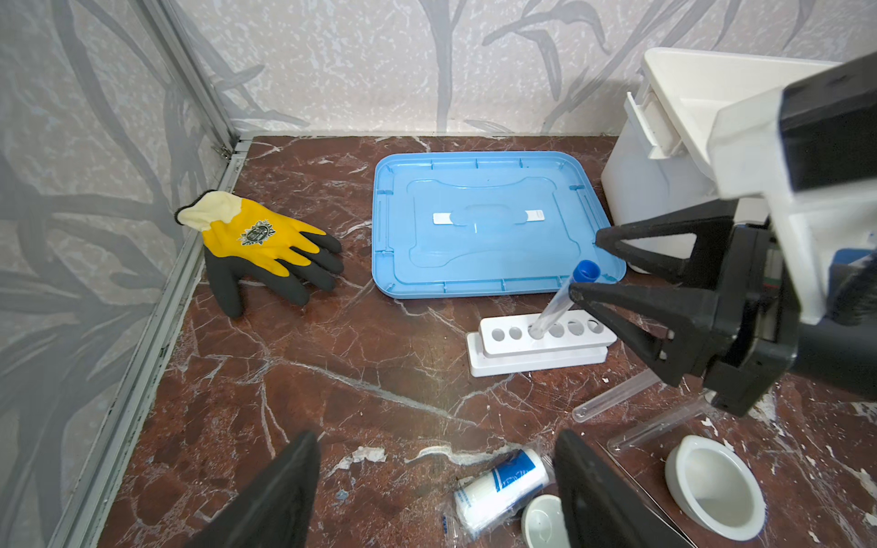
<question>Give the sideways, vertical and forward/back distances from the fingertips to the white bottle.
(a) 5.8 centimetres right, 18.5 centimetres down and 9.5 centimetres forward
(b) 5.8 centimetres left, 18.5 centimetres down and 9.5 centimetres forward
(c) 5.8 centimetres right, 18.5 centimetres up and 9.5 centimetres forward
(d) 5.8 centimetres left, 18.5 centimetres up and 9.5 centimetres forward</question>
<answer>(a)</answer>
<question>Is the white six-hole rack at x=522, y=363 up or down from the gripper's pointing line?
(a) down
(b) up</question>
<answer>(a)</answer>
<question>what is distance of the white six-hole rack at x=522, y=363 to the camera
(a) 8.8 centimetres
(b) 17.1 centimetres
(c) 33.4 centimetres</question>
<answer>(c)</answer>
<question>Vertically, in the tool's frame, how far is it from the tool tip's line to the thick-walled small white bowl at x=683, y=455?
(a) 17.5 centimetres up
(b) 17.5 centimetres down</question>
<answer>(b)</answer>
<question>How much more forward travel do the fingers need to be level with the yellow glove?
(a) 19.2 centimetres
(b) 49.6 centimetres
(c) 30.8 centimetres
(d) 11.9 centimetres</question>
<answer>(c)</answer>
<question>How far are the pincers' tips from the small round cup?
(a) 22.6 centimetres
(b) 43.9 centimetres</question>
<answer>(a)</answer>
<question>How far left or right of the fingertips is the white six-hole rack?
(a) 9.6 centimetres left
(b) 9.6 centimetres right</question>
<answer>(b)</answer>
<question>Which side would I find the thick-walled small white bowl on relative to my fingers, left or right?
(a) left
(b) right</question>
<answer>(b)</answer>
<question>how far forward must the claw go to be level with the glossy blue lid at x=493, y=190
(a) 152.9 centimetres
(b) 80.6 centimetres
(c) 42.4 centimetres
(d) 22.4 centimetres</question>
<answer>(c)</answer>
